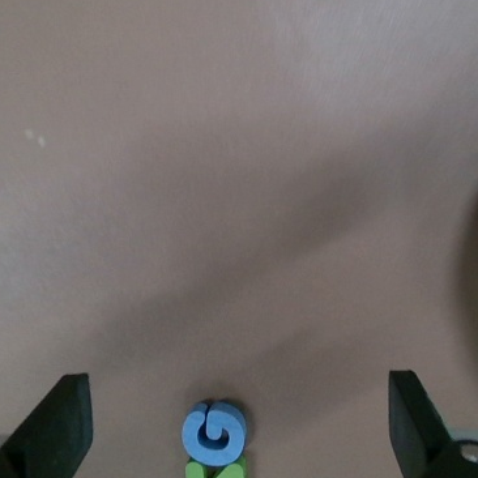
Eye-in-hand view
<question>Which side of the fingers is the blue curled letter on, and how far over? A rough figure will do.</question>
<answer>2 cm to the left</answer>
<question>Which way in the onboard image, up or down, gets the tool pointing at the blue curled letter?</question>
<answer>Down</answer>
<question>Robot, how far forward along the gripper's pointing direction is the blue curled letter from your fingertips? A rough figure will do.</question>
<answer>~7 cm</answer>
